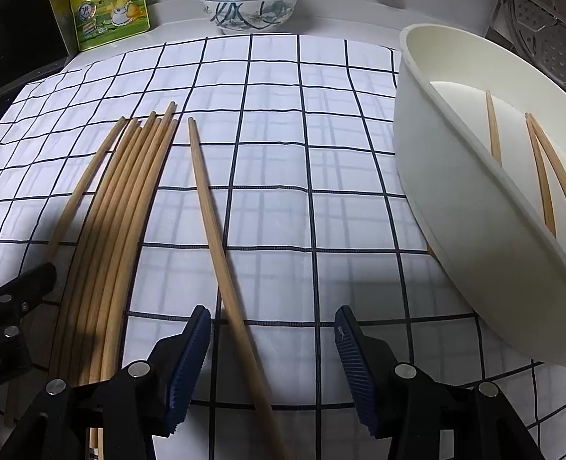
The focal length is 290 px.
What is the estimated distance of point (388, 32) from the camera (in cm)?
34.8

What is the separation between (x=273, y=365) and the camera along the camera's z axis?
12.1 cm

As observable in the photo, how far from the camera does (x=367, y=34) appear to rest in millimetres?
333

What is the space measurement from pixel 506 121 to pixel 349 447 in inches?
11.55

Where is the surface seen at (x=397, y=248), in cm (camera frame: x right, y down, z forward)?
(6.4, 1.0, 15.5)

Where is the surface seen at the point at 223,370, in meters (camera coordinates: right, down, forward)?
(-0.026, 0.062, 0.118)

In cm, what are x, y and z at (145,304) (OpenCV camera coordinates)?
(-6.9, 3.7, 13.1)

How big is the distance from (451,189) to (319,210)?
0.252 feet

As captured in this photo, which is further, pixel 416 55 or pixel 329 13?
pixel 329 13

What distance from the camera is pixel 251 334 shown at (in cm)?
12.8

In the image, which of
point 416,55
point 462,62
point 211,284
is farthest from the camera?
point 462,62

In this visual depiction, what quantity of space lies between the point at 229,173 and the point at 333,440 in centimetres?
15.8

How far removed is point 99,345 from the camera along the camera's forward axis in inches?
4.55

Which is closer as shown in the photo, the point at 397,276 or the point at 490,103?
the point at 397,276

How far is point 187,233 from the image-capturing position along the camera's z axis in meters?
0.154

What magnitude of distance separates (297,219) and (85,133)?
19.8cm

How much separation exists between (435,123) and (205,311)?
12.4cm

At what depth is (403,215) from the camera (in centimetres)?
16.7

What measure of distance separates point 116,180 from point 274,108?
0.418 ft

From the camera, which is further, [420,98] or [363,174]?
[363,174]

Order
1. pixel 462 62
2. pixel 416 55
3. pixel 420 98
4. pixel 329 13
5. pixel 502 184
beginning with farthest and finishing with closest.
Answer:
1. pixel 329 13
2. pixel 462 62
3. pixel 416 55
4. pixel 420 98
5. pixel 502 184

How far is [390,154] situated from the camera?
194 millimetres

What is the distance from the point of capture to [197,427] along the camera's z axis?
0.336ft
